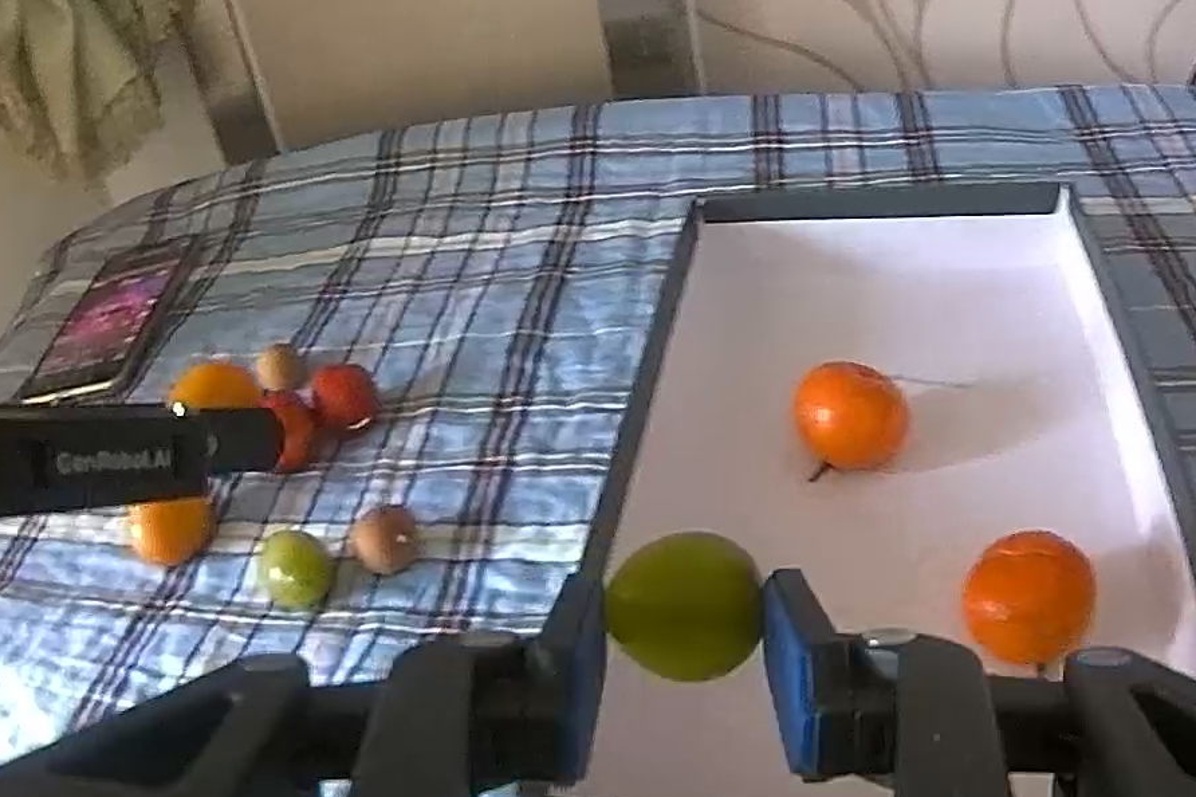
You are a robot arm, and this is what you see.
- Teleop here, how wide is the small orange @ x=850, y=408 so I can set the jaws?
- The breadth of the small orange @ x=850, y=408 is about 3.8 cm.
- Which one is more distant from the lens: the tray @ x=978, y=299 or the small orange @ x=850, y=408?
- Comparing how far the tray @ x=978, y=299 and the small orange @ x=850, y=408 are from the camera, the farther is the tray.
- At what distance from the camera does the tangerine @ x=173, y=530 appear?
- The depth of the tangerine @ x=173, y=530 is 35.1 cm.
